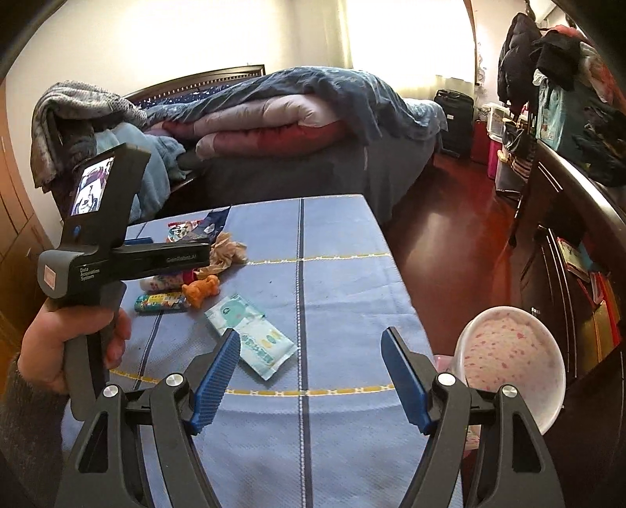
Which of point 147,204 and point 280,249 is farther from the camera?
point 147,204

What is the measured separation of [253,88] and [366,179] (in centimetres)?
43.1

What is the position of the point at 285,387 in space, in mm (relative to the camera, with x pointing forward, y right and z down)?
(174, -19, 95)

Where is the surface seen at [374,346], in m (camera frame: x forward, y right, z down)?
(0.195, 0.056, 0.067)

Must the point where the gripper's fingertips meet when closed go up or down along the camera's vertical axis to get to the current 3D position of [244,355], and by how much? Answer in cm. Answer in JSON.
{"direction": "down", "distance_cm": 3.6}

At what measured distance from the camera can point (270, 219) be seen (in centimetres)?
35.8

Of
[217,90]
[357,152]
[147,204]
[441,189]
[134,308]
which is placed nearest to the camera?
[134,308]

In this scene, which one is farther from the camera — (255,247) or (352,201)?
(352,201)

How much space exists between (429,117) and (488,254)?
2.748ft

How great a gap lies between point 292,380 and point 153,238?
1.159 ft

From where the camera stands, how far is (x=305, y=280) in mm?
259

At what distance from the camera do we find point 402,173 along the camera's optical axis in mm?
964

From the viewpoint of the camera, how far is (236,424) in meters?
0.151

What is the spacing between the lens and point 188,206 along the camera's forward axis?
82.2cm

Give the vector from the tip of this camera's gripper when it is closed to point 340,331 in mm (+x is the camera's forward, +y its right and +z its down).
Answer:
(79, 27, 20)

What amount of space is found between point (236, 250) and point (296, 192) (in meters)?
0.376

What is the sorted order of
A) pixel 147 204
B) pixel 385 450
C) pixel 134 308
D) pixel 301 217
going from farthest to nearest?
1. pixel 147 204
2. pixel 301 217
3. pixel 134 308
4. pixel 385 450

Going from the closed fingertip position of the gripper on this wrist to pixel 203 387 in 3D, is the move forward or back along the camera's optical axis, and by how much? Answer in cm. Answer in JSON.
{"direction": "back", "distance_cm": 5.8}

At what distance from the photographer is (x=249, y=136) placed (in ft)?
1.930

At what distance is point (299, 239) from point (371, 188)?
0.488 metres

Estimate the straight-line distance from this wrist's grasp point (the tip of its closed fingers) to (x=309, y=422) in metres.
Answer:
0.081

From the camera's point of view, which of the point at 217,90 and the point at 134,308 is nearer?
the point at 134,308

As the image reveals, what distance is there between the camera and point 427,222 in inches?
47.41

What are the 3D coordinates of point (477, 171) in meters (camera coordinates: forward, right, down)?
(1.771, 1.630, -0.942)

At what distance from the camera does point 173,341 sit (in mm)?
210

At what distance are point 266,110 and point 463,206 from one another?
1.395m

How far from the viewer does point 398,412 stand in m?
0.149
